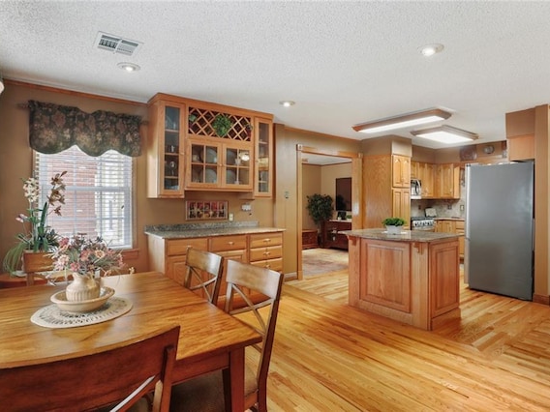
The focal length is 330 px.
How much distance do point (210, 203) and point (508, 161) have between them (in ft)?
13.3

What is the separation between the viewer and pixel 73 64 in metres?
2.85

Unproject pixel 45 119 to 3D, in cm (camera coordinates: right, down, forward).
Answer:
(-233, -88, 327)

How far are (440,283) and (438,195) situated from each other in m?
4.58

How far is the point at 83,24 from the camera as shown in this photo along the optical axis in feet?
7.27

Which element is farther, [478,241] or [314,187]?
[314,187]

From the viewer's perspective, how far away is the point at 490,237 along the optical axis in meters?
4.63

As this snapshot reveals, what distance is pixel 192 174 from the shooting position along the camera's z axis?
3.98m

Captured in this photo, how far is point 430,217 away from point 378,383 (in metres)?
5.85

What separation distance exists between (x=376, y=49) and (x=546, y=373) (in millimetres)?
2752

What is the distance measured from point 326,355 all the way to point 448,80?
2862 mm

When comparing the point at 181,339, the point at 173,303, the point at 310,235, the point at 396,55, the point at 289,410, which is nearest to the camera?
the point at 181,339

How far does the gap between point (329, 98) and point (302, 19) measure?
5.72 ft

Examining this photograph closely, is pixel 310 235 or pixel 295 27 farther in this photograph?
pixel 310 235

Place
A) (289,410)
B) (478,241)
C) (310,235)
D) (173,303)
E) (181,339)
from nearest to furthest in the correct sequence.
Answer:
(181,339) < (173,303) < (289,410) < (478,241) < (310,235)

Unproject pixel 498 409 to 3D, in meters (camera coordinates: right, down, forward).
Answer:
(1.36, 1.25, 2.09)

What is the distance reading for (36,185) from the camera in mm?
2926

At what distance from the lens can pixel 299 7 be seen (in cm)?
206

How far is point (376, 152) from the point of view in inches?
247

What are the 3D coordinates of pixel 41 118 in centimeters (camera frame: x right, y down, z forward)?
(-235, -88, 325)

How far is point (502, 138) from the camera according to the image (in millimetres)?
6297

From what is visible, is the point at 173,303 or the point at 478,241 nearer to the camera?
the point at 173,303

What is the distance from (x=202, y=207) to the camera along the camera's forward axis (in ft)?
14.4
